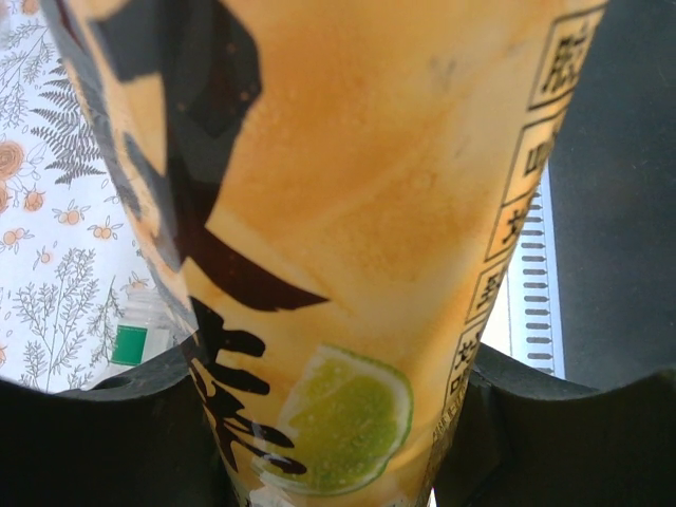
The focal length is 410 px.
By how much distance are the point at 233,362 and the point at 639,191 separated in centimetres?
39.8

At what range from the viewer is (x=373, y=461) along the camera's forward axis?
0.249 feet

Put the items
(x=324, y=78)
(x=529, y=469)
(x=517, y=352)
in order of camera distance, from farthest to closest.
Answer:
(x=517, y=352) → (x=529, y=469) → (x=324, y=78)

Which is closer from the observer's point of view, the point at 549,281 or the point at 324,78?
the point at 324,78

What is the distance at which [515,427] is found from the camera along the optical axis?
0.214 feet

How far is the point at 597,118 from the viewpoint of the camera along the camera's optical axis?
36.3 cm

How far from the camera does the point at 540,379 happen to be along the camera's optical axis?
0.077 m

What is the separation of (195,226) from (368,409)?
0.130 feet

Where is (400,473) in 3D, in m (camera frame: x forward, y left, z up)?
(0.082, -0.013, -0.044)

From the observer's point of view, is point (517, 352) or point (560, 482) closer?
point (560, 482)

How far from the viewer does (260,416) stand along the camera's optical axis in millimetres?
71

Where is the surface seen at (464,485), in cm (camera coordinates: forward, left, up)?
(8.6, -2.7, -4.8)

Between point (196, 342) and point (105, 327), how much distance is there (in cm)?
33.4

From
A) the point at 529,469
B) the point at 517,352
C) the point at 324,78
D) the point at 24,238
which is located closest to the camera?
the point at 324,78

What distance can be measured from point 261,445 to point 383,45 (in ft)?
0.227

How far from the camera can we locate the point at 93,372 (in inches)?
13.45

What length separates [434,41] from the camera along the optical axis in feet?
0.132

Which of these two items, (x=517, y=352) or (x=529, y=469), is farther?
(x=517, y=352)

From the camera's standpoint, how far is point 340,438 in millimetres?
71

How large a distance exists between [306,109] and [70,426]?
4.5 cm

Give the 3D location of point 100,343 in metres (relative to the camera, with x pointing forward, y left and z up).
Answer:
(0.347, 0.197, -0.076)

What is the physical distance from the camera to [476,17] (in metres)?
0.039
